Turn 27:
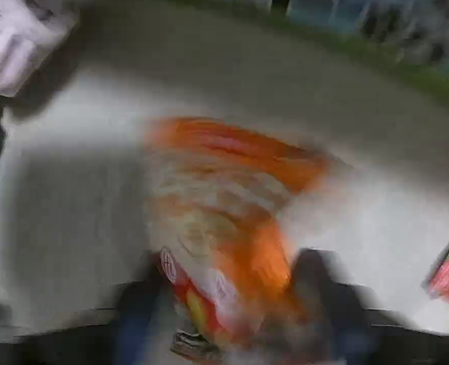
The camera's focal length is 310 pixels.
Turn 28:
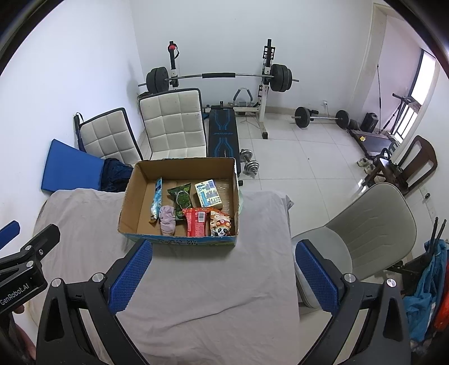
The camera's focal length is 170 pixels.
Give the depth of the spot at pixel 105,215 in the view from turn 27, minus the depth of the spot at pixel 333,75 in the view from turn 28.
-1.411 m
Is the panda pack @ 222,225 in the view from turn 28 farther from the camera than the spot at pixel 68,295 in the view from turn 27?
Yes
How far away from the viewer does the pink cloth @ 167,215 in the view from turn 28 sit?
0.480 m
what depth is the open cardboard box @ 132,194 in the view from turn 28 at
0.492 m
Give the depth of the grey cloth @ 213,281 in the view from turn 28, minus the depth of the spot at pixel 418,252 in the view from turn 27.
0.299 m
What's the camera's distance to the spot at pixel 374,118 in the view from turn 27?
0.126 m
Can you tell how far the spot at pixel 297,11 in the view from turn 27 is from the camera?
0.124 m
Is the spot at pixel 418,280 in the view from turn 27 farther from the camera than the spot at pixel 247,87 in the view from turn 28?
No
